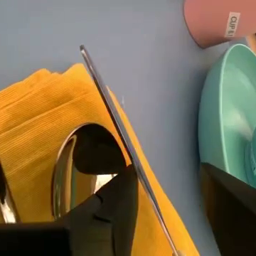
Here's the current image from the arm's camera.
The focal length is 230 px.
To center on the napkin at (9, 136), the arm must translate left.
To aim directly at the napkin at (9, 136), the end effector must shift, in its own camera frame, up.
